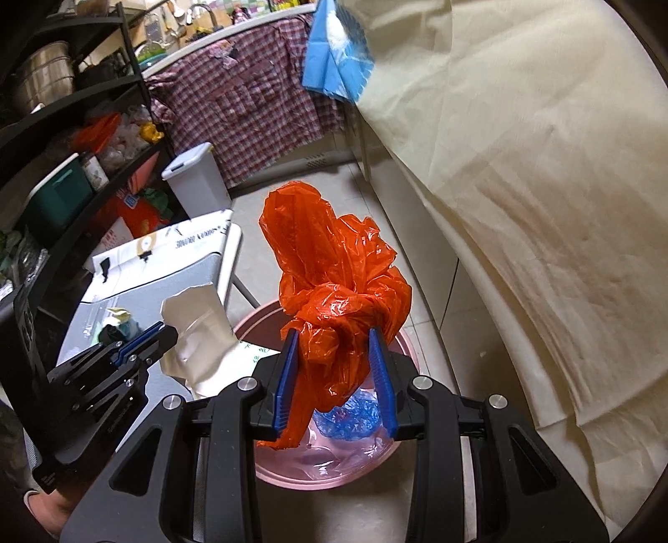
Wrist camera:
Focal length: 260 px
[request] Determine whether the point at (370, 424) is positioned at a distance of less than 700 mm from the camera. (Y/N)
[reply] Y
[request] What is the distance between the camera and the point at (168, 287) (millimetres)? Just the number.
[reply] 357
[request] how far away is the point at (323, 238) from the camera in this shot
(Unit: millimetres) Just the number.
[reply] 127
